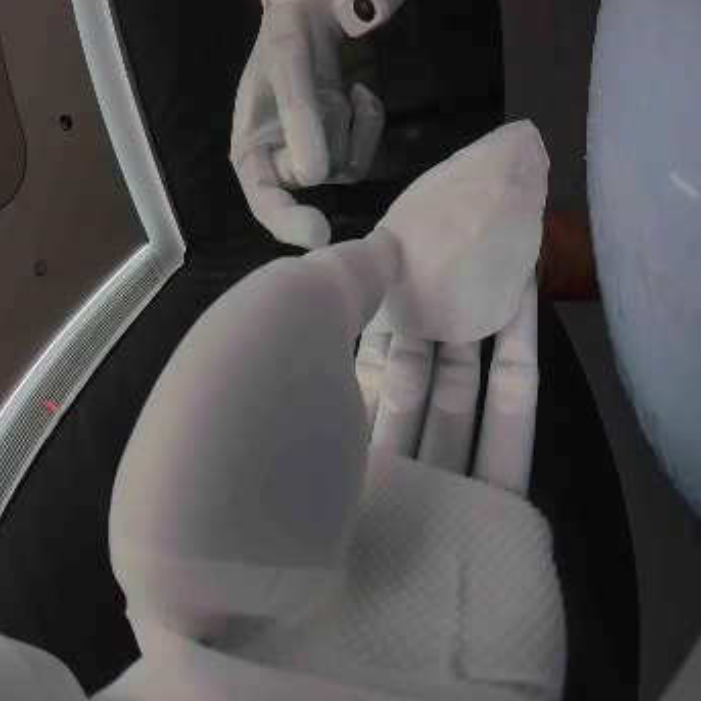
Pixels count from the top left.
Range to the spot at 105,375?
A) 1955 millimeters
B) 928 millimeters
B
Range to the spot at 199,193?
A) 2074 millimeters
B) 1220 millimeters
B
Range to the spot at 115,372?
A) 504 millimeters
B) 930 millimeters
B
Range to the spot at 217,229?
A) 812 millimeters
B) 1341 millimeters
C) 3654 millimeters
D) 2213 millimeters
B
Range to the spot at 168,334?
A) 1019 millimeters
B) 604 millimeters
A
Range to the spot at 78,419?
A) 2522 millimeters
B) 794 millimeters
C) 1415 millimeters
B
